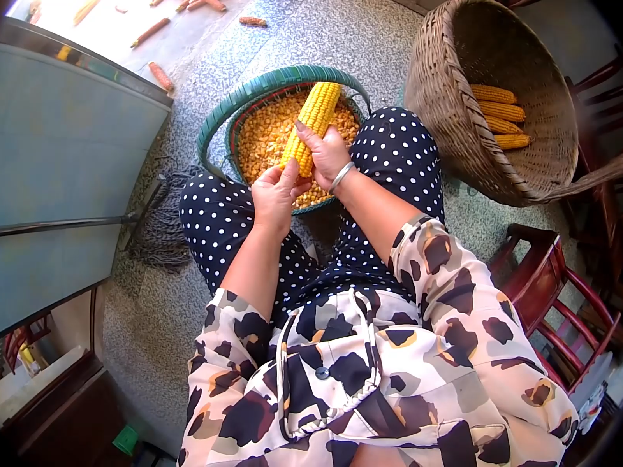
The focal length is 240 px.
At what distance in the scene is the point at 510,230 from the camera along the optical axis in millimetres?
710

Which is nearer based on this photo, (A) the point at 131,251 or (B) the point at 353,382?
(B) the point at 353,382

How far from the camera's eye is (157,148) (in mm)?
677

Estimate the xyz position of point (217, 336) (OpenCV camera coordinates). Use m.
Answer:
(-0.115, 0.128, 0.259)

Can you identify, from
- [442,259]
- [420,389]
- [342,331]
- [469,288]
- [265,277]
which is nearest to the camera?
[420,389]

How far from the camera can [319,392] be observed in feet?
0.562

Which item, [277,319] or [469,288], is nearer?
[469,288]

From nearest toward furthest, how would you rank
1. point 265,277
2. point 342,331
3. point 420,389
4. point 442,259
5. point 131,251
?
1. point 420,389
2. point 442,259
3. point 342,331
4. point 265,277
5. point 131,251

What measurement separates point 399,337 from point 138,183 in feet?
3.022

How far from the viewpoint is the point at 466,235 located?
72.2 cm

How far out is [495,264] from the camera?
0.716 metres

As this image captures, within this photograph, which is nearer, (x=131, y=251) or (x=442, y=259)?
(x=442, y=259)

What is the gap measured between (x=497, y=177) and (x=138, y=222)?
1009 mm

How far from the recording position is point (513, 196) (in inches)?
12.97

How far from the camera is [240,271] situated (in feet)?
0.986

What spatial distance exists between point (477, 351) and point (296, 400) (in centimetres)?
15.8

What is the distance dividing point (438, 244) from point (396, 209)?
2.75 inches

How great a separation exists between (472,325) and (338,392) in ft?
0.440

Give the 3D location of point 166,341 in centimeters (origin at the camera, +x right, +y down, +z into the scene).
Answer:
(-60.5, 46.1, 80.4)

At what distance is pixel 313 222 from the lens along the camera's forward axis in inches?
28.00

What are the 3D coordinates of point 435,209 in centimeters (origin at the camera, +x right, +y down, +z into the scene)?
(18.4, -3.5, 32.2)

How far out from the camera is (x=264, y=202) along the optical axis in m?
0.329

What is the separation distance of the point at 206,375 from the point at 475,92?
96.8 centimetres
